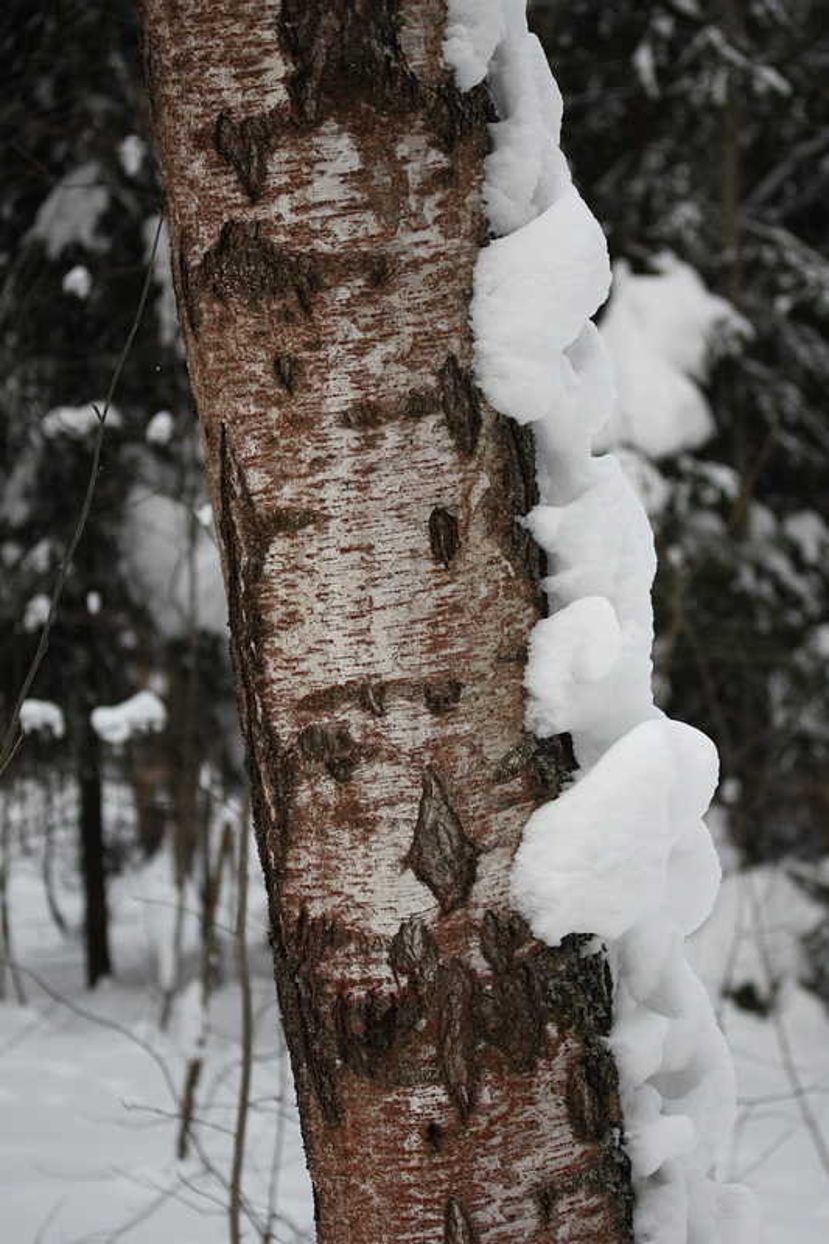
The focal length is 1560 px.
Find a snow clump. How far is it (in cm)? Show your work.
Location: (129, 717)
Endpoints: (92, 728), (164, 706)
Span in the image = sqrt((164 - 92)**2 + (728 - 706)**2) = 75 px
Actual span ~ 19.1 cm
Distance = focal length * actual span / span in the image = 1560 * 19.1 / 75 = 397.3 cm
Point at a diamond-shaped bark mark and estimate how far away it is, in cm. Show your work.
Location: (442, 846)
Endpoints: (428, 767), (453, 910)
Span in the image = sqrt((453 - 428)**2 + (910 - 767)**2) = 145 px
Actual span ~ 11.4 cm
Distance = focal length * actual span / span in the image = 1560 * 11.4 / 145 = 122.6 cm
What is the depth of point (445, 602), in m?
1.242
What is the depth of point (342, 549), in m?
1.238
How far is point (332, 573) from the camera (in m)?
1.241
